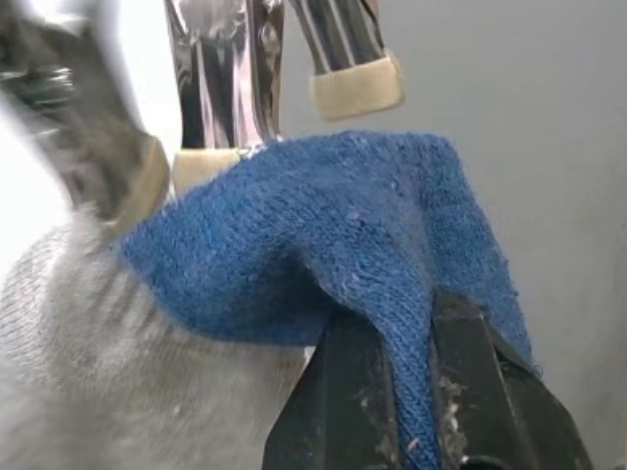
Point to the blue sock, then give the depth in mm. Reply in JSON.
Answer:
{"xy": [323, 243], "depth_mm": 85}

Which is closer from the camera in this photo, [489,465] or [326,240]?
[489,465]

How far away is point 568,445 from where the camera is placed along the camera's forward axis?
0.217ft

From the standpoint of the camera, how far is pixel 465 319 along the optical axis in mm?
80

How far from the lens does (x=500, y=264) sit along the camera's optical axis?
123 millimetres

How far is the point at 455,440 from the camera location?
2.53 inches

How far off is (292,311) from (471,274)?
0.120 ft

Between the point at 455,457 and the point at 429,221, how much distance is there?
0.198 feet

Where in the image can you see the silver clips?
[236, 10]

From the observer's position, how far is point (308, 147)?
0.343ft

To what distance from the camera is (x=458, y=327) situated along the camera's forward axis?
0.078 metres

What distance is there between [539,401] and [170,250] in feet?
0.188

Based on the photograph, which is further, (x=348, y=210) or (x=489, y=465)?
(x=348, y=210)

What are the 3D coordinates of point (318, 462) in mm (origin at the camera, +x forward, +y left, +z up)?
(65, -1, -24)

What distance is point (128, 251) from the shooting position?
10.5cm

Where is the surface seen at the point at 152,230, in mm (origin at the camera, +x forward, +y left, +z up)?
(102, 25, 1)

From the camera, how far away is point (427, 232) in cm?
11.5

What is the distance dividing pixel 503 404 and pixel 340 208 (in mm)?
35
